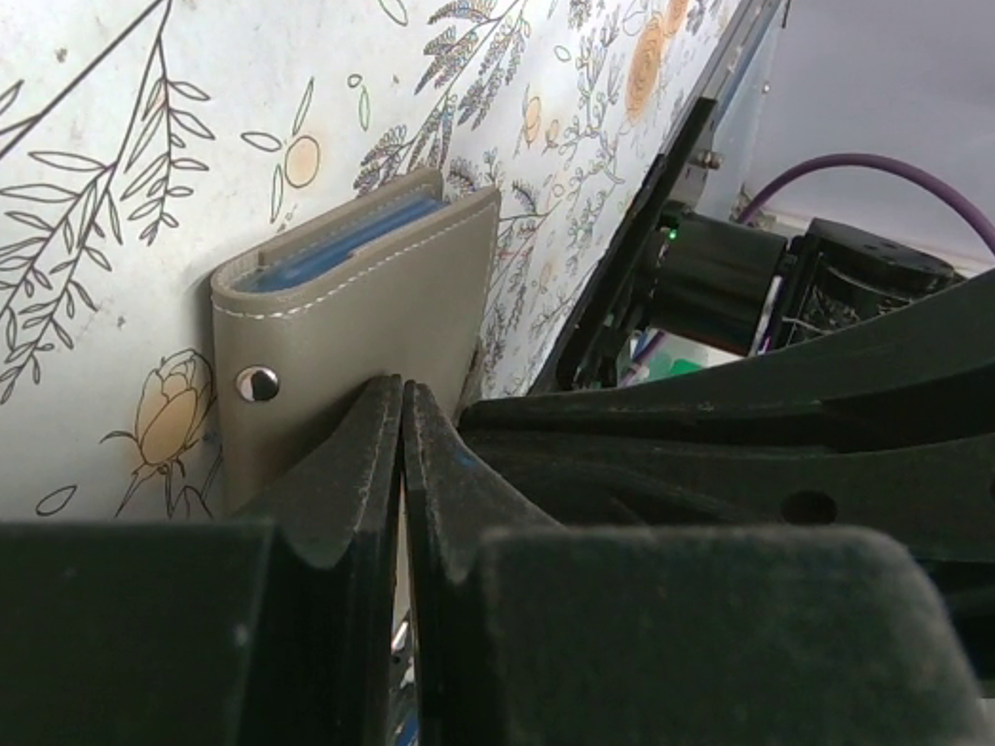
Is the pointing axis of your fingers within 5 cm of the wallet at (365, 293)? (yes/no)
Yes.

